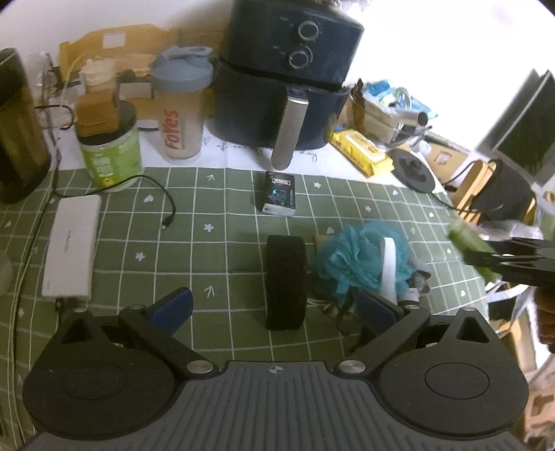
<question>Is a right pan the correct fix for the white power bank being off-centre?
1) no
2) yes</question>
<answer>1)</answer>
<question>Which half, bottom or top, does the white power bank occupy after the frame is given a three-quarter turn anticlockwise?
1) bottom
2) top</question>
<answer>2)</answer>
